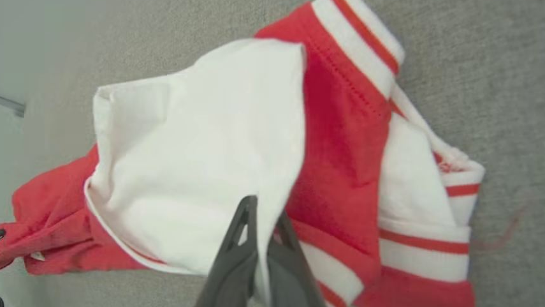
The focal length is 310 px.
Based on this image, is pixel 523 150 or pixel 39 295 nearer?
pixel 523 150

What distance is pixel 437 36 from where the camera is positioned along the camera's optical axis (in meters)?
0.11

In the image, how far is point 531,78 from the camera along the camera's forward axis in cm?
9.2

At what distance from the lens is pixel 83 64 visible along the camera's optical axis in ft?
1.00

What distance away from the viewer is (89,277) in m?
0.26

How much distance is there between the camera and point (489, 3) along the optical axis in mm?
100

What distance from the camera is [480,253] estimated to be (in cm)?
9.6

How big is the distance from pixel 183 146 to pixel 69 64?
288 millimetres

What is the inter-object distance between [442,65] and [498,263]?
6.2cm

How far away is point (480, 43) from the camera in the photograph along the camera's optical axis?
3.95 inches

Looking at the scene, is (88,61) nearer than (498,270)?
No

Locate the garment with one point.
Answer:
(197,161)

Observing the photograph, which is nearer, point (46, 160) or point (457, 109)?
point (457, 109)

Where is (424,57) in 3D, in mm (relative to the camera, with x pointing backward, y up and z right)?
(-109, 31, 50)

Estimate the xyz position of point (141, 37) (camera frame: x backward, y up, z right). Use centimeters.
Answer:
(-23.0, 8.5, -9.6)

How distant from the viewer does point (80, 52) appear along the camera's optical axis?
0.32 m
